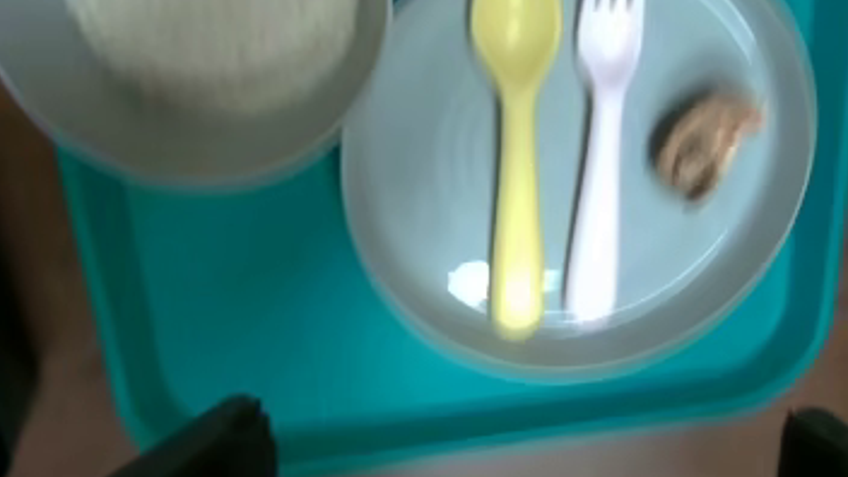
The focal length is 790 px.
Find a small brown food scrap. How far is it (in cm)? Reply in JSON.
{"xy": [709, 124], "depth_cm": 30.5}
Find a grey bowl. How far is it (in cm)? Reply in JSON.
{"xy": [174, 148], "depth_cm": 26.1}
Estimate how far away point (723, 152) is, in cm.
31.2
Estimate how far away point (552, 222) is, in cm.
32.4
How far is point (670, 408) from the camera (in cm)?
35.4
